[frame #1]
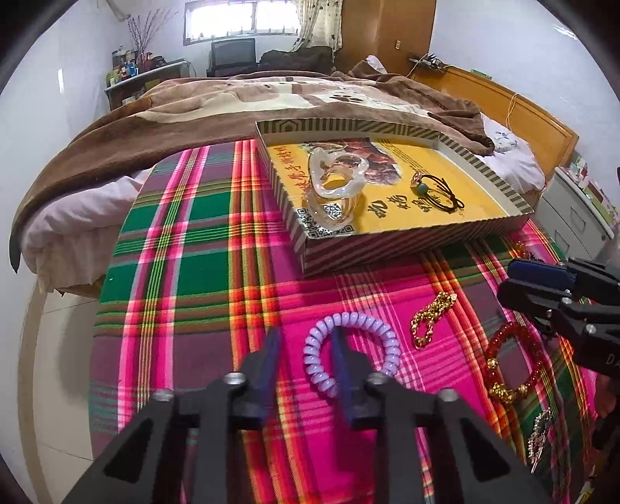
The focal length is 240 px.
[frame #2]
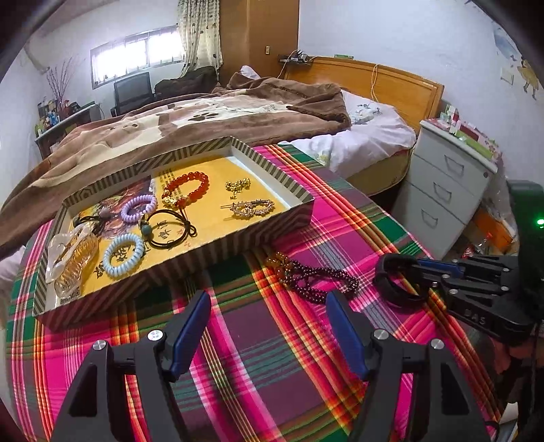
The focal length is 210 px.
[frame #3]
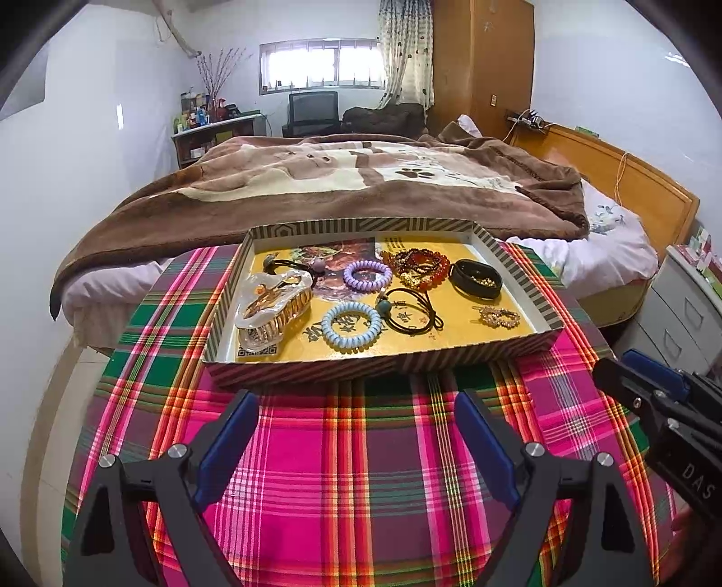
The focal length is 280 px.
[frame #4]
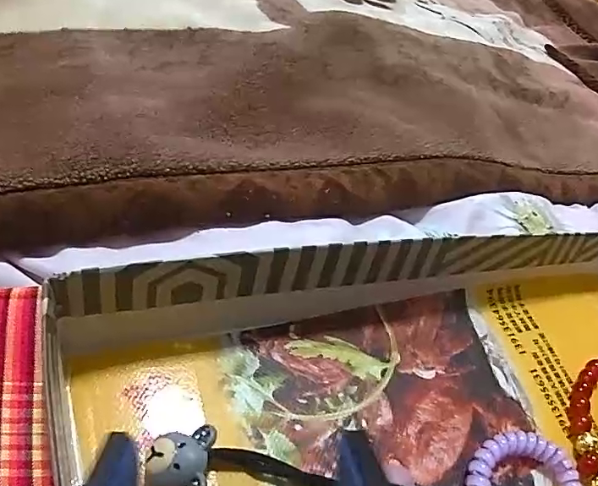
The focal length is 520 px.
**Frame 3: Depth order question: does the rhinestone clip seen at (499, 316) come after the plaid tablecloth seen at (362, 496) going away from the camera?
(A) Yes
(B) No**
A

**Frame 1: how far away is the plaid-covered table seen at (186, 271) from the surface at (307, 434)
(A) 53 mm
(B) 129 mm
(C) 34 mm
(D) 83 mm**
B

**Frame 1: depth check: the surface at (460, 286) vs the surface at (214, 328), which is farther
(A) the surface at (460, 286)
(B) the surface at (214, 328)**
A

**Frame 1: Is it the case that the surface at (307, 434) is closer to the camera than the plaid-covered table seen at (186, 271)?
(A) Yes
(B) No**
A

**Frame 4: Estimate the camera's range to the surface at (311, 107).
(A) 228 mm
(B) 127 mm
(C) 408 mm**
C

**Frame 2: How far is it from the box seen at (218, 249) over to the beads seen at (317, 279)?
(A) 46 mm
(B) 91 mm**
B

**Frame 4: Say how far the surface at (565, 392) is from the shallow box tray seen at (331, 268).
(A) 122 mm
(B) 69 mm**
A

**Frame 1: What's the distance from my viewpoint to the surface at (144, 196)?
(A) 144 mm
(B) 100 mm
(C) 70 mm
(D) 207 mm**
D

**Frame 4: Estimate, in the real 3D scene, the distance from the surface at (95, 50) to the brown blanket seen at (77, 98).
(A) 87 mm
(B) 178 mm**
A

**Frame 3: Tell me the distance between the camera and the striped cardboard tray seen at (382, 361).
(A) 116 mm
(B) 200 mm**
B

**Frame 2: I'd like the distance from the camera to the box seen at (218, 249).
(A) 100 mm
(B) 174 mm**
B

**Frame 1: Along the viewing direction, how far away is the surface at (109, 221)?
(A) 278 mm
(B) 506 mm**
A

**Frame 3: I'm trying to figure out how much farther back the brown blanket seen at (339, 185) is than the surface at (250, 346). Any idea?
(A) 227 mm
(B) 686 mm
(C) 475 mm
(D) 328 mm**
C

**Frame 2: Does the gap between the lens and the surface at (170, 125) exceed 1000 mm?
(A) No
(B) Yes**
A

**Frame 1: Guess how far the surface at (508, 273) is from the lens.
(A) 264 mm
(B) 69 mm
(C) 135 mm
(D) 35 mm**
C

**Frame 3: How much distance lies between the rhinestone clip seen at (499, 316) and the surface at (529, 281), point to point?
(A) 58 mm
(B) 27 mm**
A

